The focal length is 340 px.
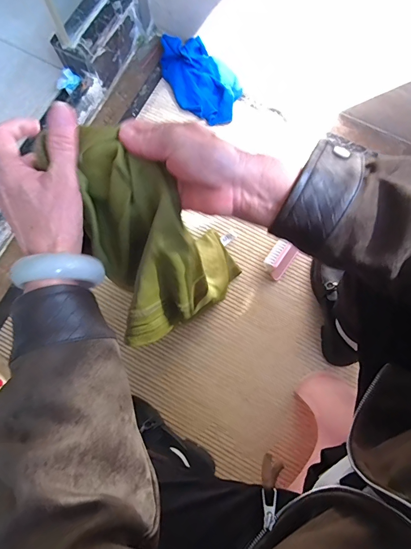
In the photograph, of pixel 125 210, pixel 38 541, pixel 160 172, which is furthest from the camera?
pixel 125 210

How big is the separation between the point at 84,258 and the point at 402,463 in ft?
0.882

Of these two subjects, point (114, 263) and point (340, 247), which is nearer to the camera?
point (340, 247)

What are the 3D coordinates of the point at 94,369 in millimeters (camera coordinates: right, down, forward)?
(-78, 67, 240)

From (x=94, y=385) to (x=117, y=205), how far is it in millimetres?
158

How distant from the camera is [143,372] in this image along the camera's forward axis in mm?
669

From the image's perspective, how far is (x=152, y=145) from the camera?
0.866ft

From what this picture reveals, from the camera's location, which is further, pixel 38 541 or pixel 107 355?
pixel 107 355

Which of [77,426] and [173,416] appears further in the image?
[173,416]

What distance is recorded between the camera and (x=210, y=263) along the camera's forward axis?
24.47 inches

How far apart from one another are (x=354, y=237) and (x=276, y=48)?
2.275ft

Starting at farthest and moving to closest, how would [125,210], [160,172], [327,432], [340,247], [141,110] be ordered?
[141,110] → [327,432] → [125,210] → [160,172] → [340,247]

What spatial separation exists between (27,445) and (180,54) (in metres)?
0.855

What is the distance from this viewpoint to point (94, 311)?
0.871ft

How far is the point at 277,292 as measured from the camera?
716 millimetres

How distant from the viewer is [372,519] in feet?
0.720

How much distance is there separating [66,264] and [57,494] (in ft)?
0.485

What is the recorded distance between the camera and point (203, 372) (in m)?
0.692

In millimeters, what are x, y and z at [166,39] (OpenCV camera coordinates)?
(-95, -571, 828)

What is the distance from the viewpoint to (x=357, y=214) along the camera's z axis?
0.803 ft

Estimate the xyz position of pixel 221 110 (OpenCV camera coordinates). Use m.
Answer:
(0.038, -0.381, 0.790)

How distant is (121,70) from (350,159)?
77.9 centimetres

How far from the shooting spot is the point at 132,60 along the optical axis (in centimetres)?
87.2
